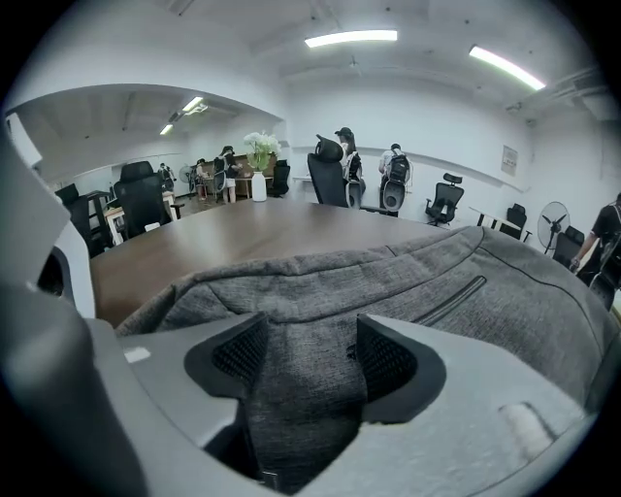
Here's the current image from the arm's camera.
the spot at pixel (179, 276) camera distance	0.18 m
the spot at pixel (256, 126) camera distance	3.09 m
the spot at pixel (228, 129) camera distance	3.38 m
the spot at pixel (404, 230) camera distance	0.37 m
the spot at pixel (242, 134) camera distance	3.33 m
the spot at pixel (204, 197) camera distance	4.23 m
